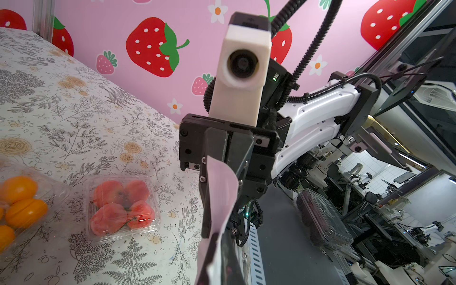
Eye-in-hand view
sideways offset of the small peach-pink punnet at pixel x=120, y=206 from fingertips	Left by 15.1cm
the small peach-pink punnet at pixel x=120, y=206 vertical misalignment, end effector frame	Down by 9.2cm
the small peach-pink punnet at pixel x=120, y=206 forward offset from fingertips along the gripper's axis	11.1cm
